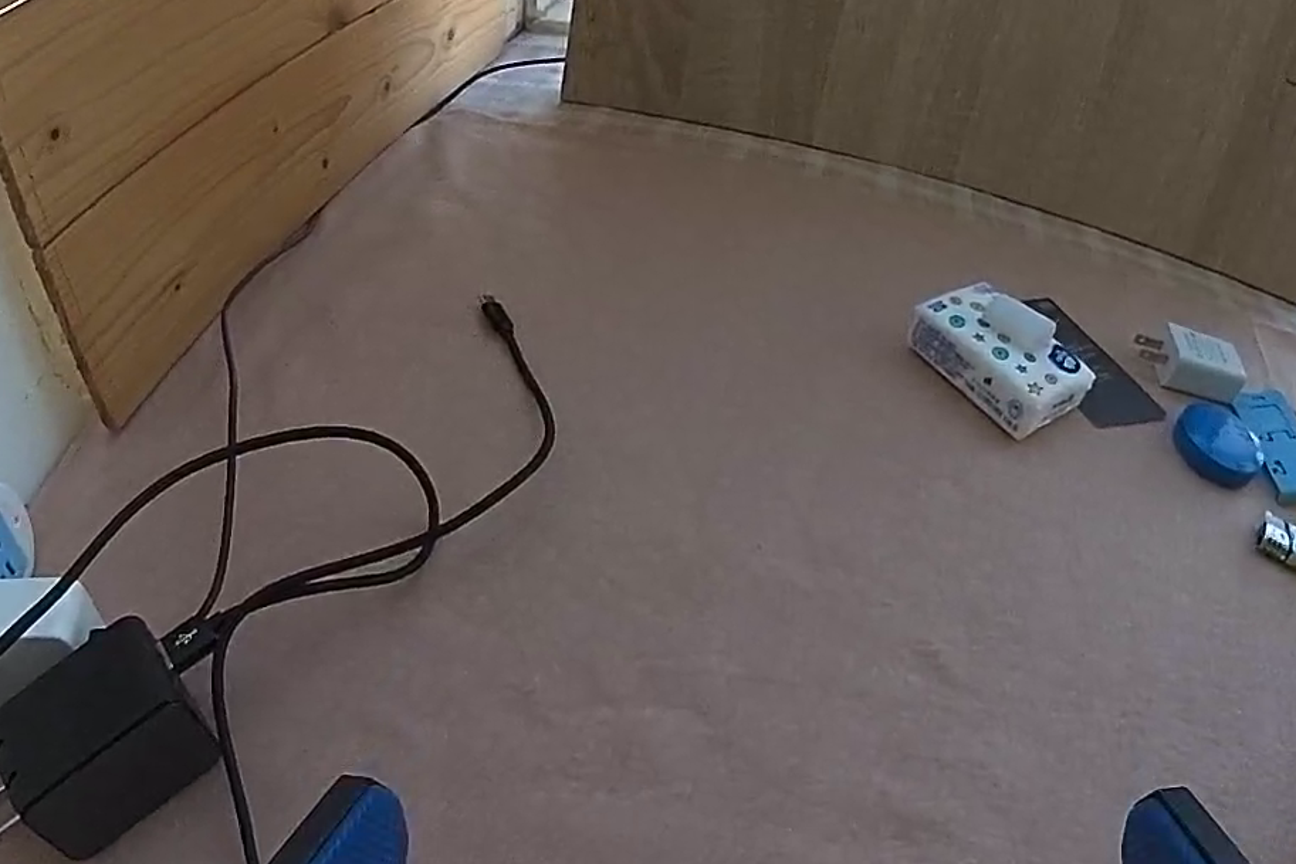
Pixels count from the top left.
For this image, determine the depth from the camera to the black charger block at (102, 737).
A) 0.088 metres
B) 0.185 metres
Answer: B
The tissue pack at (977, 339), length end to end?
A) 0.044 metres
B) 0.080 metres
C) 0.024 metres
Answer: B
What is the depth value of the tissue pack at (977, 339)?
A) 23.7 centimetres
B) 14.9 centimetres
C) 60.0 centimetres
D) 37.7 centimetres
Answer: D
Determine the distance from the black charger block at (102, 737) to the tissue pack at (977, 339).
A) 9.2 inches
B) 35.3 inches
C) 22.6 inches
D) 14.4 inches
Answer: D
